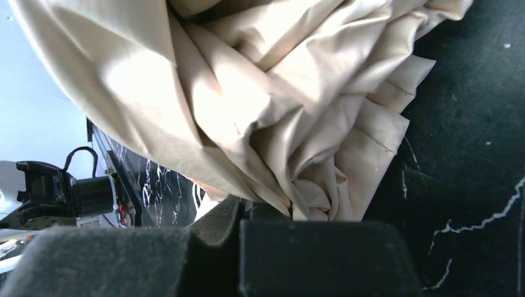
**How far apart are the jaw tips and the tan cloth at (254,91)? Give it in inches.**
3.3

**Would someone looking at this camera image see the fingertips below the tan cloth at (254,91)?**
yes

